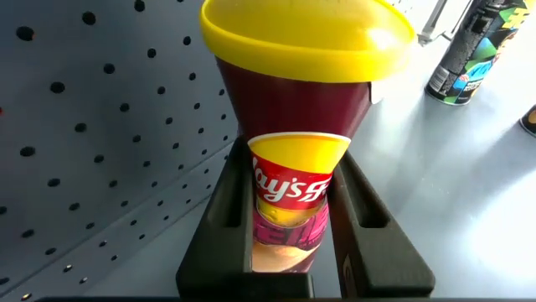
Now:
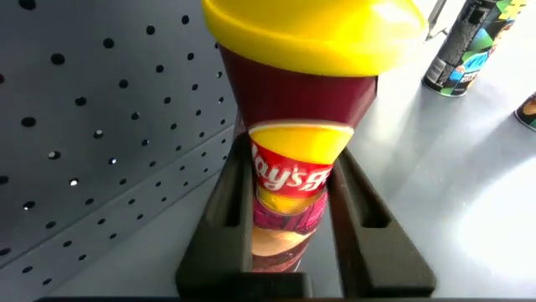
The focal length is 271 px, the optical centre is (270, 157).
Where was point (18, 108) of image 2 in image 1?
[16, 138]
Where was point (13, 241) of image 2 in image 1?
[12, 269]
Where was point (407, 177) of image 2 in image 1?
[413, 190]
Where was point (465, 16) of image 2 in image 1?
[467, 25]
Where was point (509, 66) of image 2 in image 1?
[511, 72]
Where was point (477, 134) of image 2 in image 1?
[482, 144]
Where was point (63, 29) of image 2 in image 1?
[62, 57]
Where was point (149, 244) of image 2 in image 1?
[152, 266]
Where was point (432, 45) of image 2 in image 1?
[432, 54]
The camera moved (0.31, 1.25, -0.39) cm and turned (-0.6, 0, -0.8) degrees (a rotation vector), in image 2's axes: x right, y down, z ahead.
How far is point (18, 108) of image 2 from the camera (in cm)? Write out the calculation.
Match in image 1: (16, 138)
Lens distortion: small
Without the rotation = (16, 138) rotated by (0.6, 0, 0.8) degrees = (16, 132)
Parallax in y = 132 - 108 = 24 px
Pixels from centre = 132 - 157 = -25 px
Depth = (focal length * move down - pixels from centre * move ahead) / parallax = (271 * 1.25 - (-25) * (-0.39)) / 24 = (338.75 - 9.75) / 24 = 329 / 24 = 13.7 cm
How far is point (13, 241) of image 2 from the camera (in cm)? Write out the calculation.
Match in image 1: (12, 269)
Lens distortion: small
Without the rotation = (12, 269) rotated by (0.6, 0, 0.8) degrees = (12, 262)
Parallax in y = 262 - 241 = 21 px
Pixels from centre = 262 - 157 = 105 px
Depth = (focal length * move down - pixels from centre * move ahead) / parallax = (271 * 1.25 - 105 * (-0.39)) / 21 = (338.75 - (-40.95)) / 21 = 379.7 / 21 = 18.1 cm
